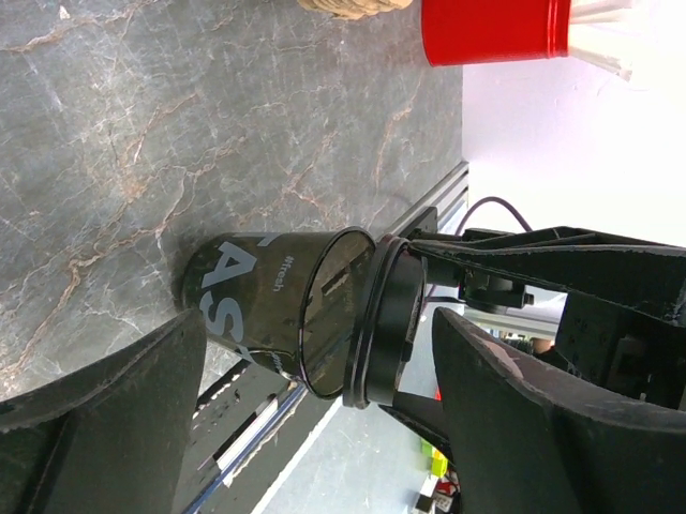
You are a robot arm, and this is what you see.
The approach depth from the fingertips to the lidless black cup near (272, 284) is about 5 centimeters.
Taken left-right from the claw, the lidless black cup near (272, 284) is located 2 centimeters left.
